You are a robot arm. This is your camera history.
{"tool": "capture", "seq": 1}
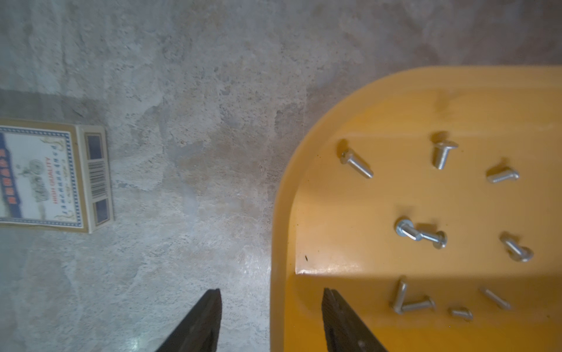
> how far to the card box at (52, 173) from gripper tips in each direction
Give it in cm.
left 12.2; up 4.4; forward 3.7
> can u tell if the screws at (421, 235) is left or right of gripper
right
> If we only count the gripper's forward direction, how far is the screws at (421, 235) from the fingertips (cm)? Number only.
4.2
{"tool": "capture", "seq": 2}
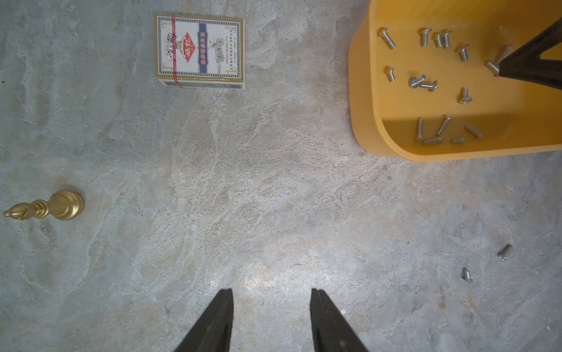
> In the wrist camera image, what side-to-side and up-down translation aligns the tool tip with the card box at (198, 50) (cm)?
left 7.4; up 11.1
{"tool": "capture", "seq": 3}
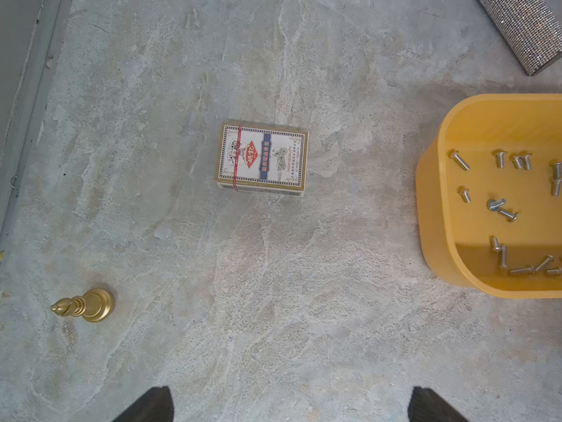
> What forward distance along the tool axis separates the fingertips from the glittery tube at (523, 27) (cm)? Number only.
29.0
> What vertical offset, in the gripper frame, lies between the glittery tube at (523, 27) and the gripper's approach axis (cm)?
up 14.9
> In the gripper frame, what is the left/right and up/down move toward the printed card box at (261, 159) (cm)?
left 3.0; up 3.7
